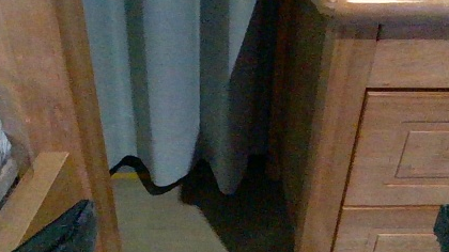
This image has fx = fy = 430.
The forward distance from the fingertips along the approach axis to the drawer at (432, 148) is 0.288m.
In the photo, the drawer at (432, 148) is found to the right of the gripper.
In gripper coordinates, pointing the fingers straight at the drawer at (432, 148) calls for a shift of 0.202m to the right and 0.166m down.
